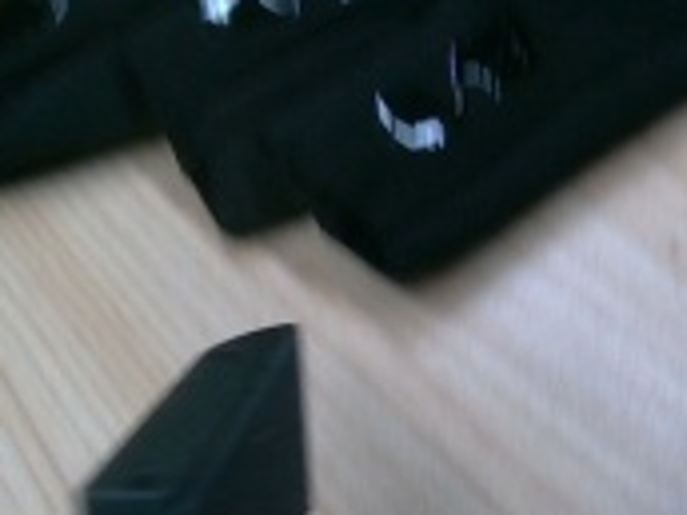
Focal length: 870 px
Q1. Kindly provide the distance between the point at (x=337, y=445) and the point at (x=649, y=329). Answer in centimetres. A rough figure will do. Don't use digits.
A1. five centimetres

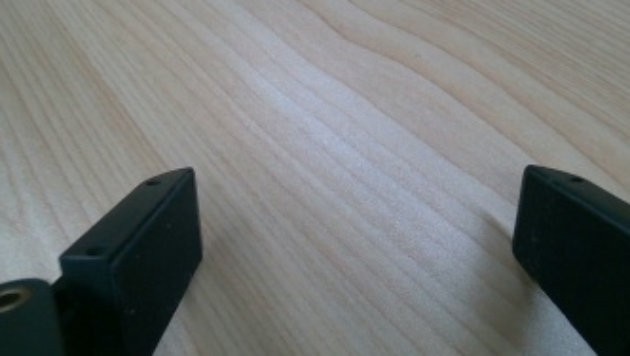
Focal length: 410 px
Q2. Kindly provide the distance between the point at (x=350, y=71) and the point at (x=76, y=101). Answer in centimetres. A rough figure will do. Don't use digits.
A2. eight centimetres

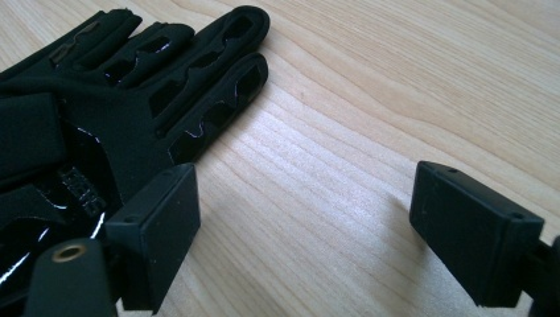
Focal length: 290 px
Q3. Kindly provide the distance between the point at (x=27, y=178) and the point at (x=429, y=233). Answer in centimetres. A rough figure will do. Don't use digits.
A3. thirteen centimetres

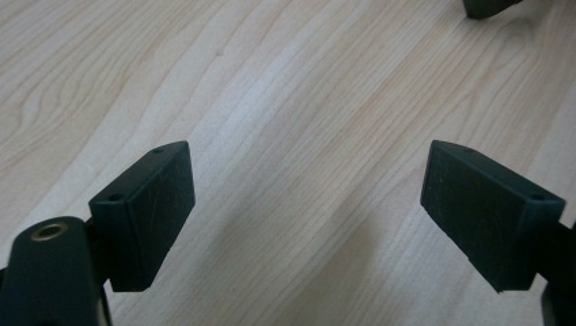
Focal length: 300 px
Q4. Kindly provide the distance between the point at (x=481, y=220) and the point at (x=106, y=260). Answer in centimetres. A rough figure will do. Don't use digits.
A4. nine centimetres

